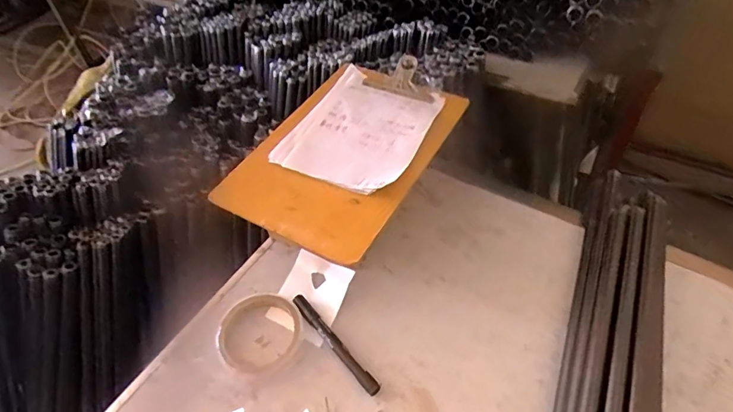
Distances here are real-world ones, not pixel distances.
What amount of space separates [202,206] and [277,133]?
279 millimetres

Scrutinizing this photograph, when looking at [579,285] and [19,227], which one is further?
[19,227]

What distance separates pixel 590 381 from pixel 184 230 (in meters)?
0.656

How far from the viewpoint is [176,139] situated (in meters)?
0.878

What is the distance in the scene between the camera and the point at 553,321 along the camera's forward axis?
0.503 m

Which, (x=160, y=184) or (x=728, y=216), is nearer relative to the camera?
(x=160, y=184)

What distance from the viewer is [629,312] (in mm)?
451

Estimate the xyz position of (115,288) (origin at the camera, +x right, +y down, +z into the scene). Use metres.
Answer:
(-0.422, 0.139, 0.781)

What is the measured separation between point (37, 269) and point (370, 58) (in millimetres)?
627

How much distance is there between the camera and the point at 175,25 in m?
0.953

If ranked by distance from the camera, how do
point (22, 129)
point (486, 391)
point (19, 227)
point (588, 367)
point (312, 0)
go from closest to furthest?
point (588, 367)
point (486, 391)
point (19, 227)
point (312, 0)
point (22, 129)

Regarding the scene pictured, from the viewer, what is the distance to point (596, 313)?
45.5 cm

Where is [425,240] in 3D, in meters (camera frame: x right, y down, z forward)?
(0.074, 0.043, 0.582)

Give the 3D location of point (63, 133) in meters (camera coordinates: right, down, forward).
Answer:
(-0.541, -0.130, 0.830)

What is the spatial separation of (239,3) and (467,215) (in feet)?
2.449

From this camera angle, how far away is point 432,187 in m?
0.630

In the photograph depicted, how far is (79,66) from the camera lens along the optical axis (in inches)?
82.60

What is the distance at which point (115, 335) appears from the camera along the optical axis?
2.809 ft

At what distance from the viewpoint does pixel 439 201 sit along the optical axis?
0.616 metres

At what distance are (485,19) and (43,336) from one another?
939 mm

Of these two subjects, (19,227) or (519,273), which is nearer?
(519,273)

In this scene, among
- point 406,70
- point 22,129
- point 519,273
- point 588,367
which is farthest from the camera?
point 22,129

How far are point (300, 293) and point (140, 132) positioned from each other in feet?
1.715
